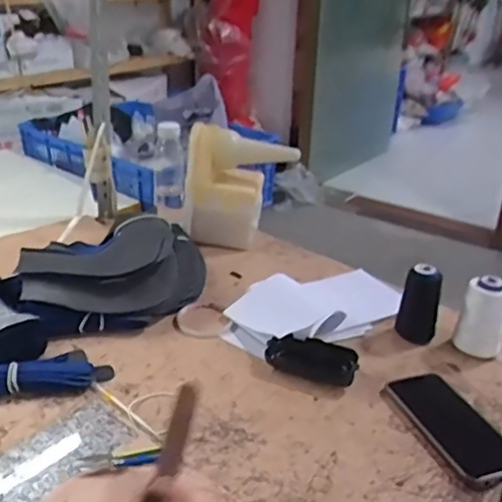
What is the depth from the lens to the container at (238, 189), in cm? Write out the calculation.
Opposite edges: (233, 130), (200, 243)
Actual size across the line of sight ≈ 21.1 cm
Size in the image = √((233 − 200)² + (243 − 130)²) = 118 px
Focal length ≈ 580 px
Distance from the camera = focal length × actual size / size in the image = 580 × 21.1 / 118 = 103.7 cm
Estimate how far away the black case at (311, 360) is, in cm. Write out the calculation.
Opposite edges: (266, 346), (356, 371)
Actual size across the line of sight ≈ 11.7 cm
Size in the image = √((356 − 266)² + (371 − 346)²) = 93 px
Distance from the camera = focal length × actual size / size in the image = 580 × 11.7 / 93 = 73.0 cm
